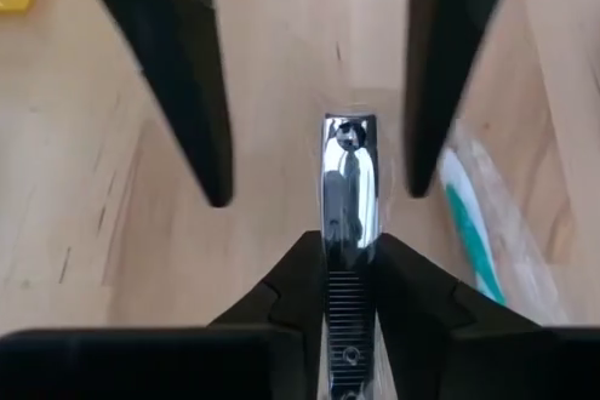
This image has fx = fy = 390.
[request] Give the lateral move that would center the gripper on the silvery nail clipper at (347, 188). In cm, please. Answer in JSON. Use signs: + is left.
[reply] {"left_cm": 0.2}
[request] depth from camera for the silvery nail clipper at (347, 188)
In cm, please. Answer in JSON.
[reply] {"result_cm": 9.3}
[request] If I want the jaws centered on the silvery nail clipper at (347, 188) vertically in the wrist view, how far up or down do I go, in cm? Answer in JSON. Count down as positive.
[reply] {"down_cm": -2.3}
